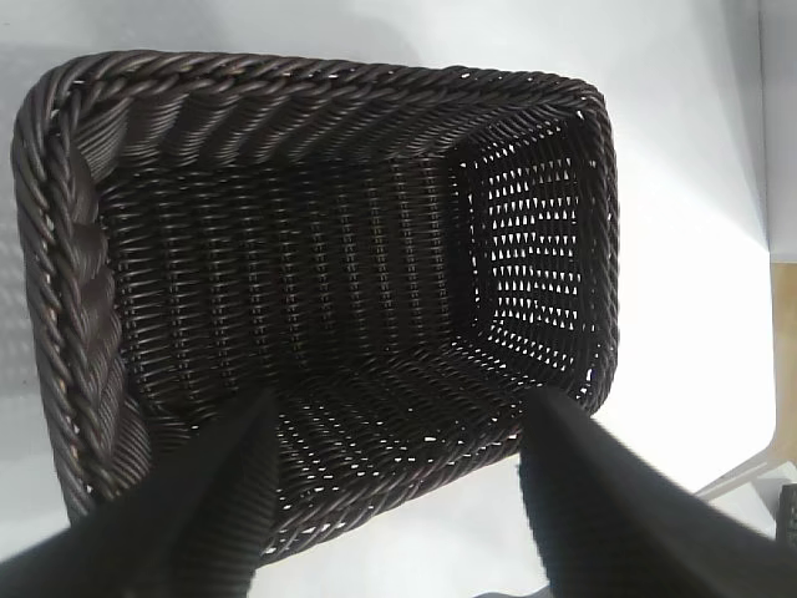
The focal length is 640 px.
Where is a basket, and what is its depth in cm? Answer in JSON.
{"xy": [310, 274], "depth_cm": 35.8}
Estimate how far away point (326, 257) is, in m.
0.363
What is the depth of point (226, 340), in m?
0.334
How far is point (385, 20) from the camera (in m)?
0.385
